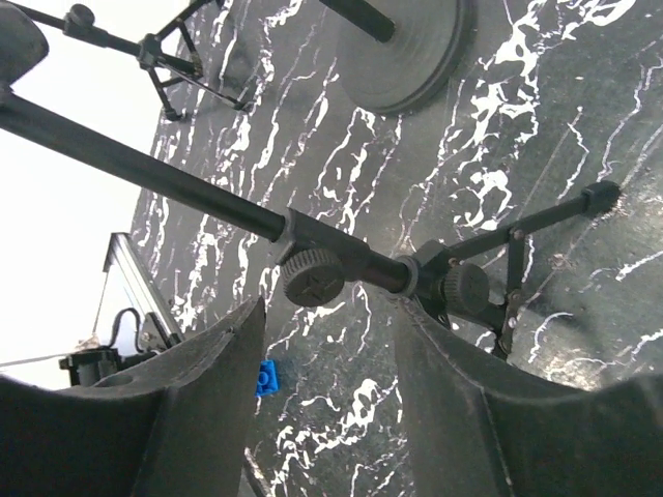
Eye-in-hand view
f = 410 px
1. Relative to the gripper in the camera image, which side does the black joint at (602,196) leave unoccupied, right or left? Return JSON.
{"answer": "left"}
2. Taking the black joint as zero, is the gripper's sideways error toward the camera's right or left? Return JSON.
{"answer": "left"}
